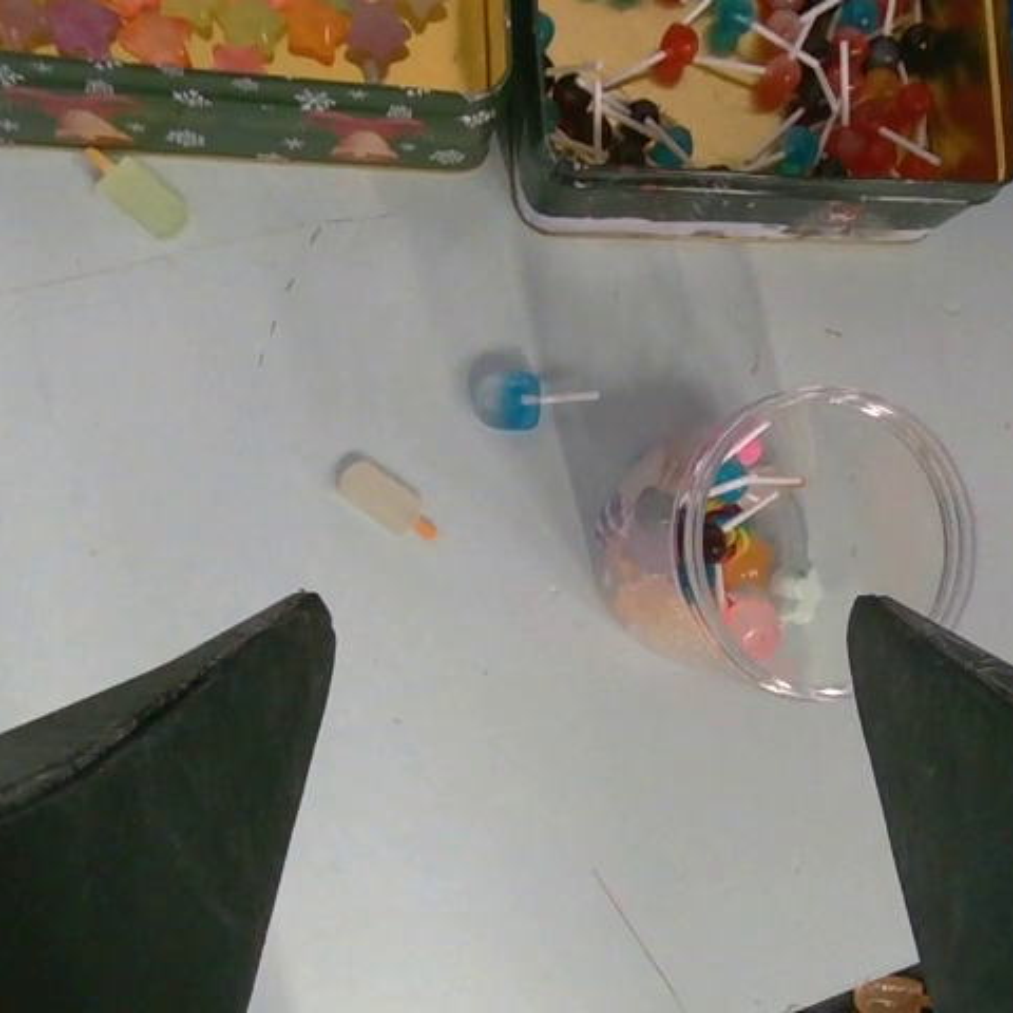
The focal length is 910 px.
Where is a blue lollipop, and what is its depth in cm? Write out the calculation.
Pixel: (511, 395)
Edge pixels: (473, 399), (596, 399)
Size in pixels = 596 - 473 = 123 px
Physical size ≈ 4.3 cm
Distance = focal length * physical size / size in pixels = 910 * 4.3 / 123 = 31.8 cm
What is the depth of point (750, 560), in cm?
31.9
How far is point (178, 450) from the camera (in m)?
0.289
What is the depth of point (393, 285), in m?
0.309
